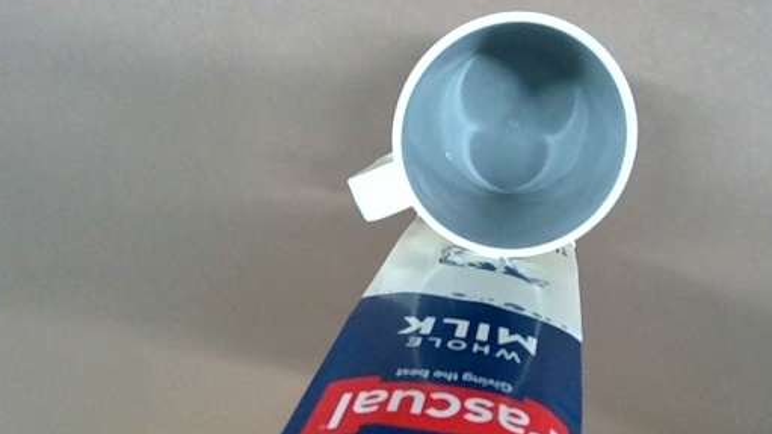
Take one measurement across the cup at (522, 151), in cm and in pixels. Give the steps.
Actual size ≈ 8.0 cm
Edge pixels: (404, 84), (614, 204)
Size in the image = √((614 − 404)² + (204 − 84)²) = 242 px
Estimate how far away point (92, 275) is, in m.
0.329
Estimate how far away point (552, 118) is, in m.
0.256
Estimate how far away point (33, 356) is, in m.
0.352
